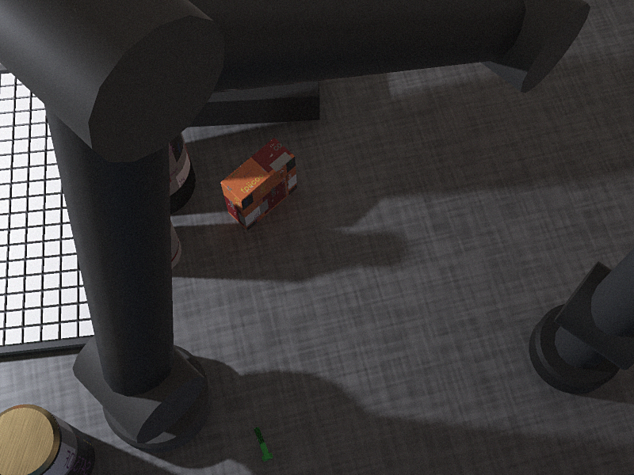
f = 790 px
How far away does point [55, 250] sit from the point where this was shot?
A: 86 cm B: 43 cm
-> A
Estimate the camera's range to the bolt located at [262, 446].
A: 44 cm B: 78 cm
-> B
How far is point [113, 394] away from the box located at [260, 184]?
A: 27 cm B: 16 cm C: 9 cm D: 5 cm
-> A
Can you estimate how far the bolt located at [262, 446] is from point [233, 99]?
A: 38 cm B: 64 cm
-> A
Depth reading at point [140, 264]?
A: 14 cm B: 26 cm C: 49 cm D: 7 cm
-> C
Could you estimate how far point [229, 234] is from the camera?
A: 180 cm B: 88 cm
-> B
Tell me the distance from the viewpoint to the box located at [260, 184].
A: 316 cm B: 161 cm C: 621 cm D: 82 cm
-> D
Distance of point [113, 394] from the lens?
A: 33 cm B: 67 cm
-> B
